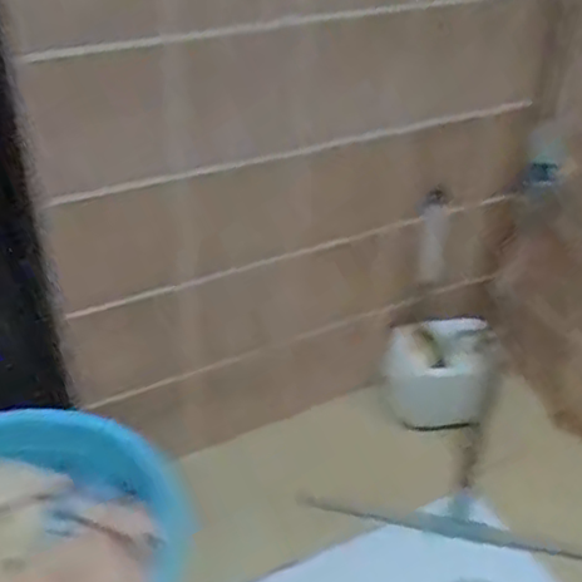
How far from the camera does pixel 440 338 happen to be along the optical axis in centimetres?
124.9

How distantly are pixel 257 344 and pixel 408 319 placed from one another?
27.2 cm

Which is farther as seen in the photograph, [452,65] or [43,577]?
[452,65]

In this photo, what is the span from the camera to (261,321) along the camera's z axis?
1.062 m

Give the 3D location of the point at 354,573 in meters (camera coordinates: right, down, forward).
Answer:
(0.083, 0.369, 1.013)

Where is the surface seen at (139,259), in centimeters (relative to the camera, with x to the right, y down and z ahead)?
(-17.2, -3.6, 90.2)

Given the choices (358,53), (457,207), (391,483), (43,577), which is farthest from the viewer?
(391,483)

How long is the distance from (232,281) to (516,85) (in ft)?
1.528

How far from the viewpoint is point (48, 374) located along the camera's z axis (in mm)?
994

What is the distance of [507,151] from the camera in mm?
1110

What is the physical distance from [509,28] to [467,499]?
638 millimetres

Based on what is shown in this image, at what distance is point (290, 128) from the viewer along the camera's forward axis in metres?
1.054

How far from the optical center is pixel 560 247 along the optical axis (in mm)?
1097

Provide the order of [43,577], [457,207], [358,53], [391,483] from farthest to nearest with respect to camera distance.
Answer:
[391,483], [457,207], [358,53], [43,577]

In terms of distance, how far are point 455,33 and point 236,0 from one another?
31.7 centimetres

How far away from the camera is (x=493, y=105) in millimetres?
1076

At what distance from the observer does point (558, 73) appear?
102.5 cm

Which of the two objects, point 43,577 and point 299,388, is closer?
point 43,577

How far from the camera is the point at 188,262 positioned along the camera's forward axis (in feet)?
3.089

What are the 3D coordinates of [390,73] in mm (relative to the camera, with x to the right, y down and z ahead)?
(132, -288, 1035)

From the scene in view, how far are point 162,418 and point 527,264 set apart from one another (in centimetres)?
57.2

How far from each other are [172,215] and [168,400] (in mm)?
335

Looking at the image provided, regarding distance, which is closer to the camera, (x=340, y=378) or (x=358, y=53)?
(x=358, y=53)
